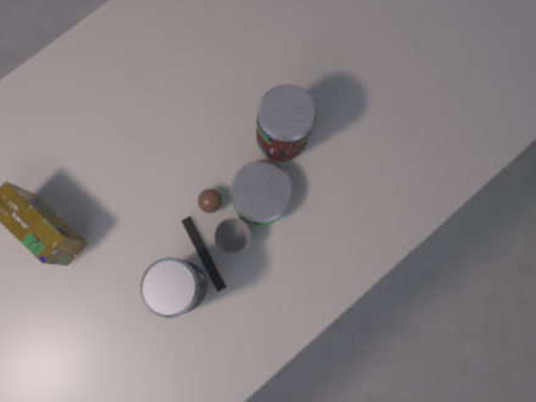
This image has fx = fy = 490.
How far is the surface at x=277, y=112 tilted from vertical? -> approximately 90 deg
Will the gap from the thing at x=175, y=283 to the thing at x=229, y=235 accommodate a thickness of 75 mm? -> no
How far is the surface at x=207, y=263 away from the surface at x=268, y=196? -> approximately 124 mm
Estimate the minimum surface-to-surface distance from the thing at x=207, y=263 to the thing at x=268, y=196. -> approximately 58 mm
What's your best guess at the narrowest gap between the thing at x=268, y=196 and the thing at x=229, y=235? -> approximately 7 mm
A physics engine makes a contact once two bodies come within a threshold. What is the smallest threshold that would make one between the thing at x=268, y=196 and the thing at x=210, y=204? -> approximately 12 mm
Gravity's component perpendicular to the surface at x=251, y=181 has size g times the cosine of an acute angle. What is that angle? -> approximately 0 deg
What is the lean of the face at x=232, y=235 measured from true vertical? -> approximately 89 deg
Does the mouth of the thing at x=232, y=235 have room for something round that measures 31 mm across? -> yes
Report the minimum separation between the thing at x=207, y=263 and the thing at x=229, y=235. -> approximately 20 mm
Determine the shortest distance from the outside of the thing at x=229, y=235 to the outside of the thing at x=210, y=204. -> approximately 21 mm
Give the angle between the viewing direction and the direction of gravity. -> approximately 10 deg
